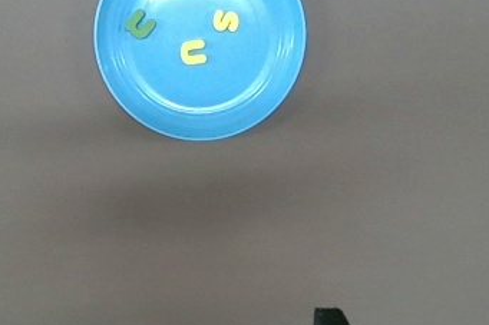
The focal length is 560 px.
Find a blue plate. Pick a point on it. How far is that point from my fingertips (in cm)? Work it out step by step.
Where the fingertips would meet: pixel (151, 320), depth ≈ 16.4 cm
Blue plate: pixel (200, 29), depth ≈ 53.5 cm
Ahead = object depth - fingertip depth = 53.5 - 16.4 = 37.1 cm
Right of the fingertips ≈ 2.3 cm
Down from the fingertips ≈ -14.1 cm
Straight-line distance = sqrt(ahead^2 + right^2 + down^2) = sqrt(37.1^2 + 2.3^2 + (-14.1)^2) = 39.8 cm
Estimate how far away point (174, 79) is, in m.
0.544
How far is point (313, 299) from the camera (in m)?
0.600
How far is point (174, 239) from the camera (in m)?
0.586
